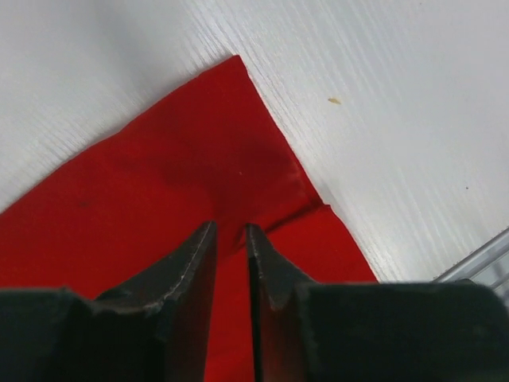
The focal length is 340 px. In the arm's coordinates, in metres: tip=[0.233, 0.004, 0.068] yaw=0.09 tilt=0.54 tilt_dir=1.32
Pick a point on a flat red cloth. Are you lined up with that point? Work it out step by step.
Flat red cloth: pixel (174, 183)
Spot straight below the gripper: (216, 186)
Offset right in the image ≈ -0.024 m
Offset up in the image ≈ 0.004 m
Image right, in the arm's axes = (cos(yaw), sin(yaw)) = (cos(0.09), sin(0.09)) = (0.996, 0.090)
Image up, in the arm's axes = (-sin(yaw), cos(yaw)) = (-0.090, 0.996)
Move = offset right · image right + offset up · image up = -0.024 · (0.996, 0.090) + 0.004 · (-0.090, 0.996) = (-0.024, 0.002) m
Target = tip + move = (0.233, 0.004) + (-0.024, 0.002) = (0.209, 0.006) m
Length of the move = √((-0.024)² + 0.002²) = 0.024 m
Lined up (within 0.02 m)? 0.024 ≥ 0.02, so no
